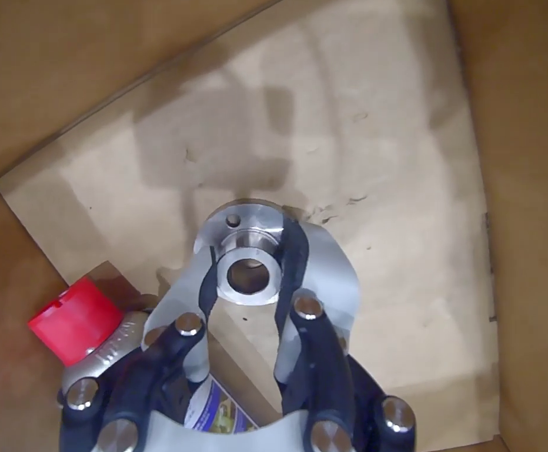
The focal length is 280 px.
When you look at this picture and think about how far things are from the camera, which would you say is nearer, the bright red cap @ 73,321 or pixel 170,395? pixel 170,395
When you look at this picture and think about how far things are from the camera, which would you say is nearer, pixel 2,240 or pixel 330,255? pixel 330,255
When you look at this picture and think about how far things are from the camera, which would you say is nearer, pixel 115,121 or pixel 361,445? pixel 361,445
